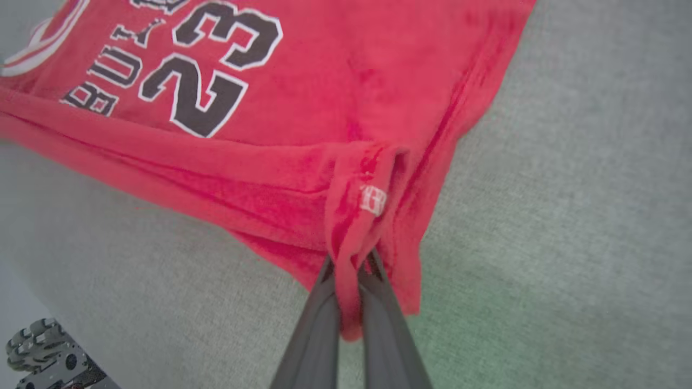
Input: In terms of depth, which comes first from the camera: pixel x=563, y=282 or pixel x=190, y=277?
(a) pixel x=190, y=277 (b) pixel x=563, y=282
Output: b
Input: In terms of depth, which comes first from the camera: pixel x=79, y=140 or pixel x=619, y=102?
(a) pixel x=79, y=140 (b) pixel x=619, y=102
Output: b
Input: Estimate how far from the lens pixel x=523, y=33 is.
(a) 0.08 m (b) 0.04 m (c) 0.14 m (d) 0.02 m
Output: c
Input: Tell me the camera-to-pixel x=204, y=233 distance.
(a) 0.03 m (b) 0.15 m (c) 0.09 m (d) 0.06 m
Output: b
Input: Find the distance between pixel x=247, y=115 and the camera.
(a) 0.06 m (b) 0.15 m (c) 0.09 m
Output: b
